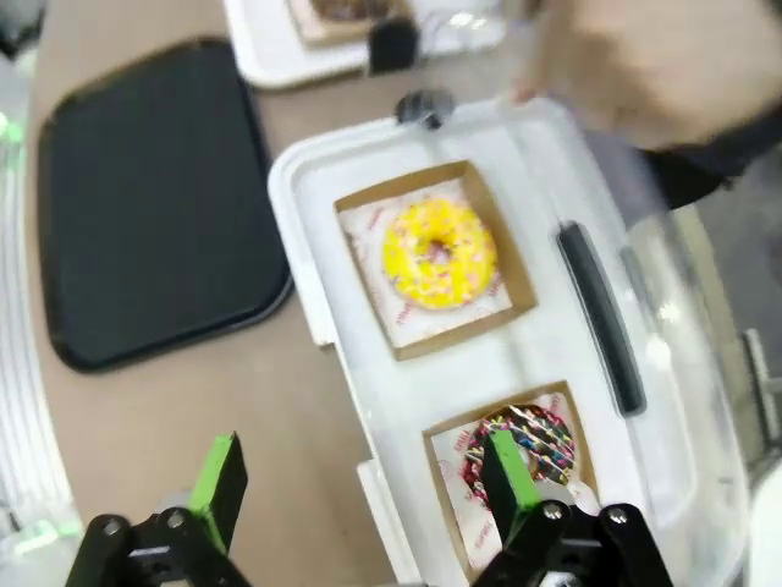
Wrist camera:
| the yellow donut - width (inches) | 3.6 |
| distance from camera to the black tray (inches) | 14.6 |
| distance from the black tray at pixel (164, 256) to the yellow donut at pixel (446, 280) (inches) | 10.1 |
